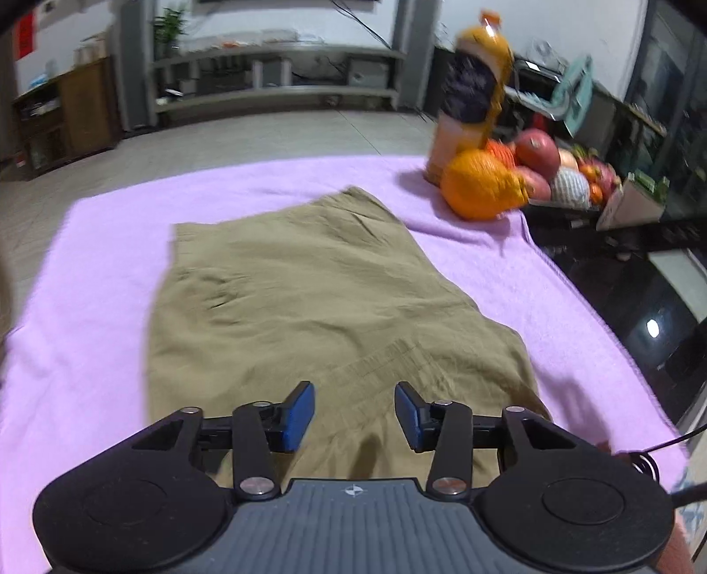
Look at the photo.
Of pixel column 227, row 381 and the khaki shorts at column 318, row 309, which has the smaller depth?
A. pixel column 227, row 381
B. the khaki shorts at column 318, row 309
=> A. pixel column 227, row 381
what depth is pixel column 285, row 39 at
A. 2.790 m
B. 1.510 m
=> B. 1.510 m
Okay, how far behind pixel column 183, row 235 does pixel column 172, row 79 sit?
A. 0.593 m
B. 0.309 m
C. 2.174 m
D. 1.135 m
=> D. 1.135 m
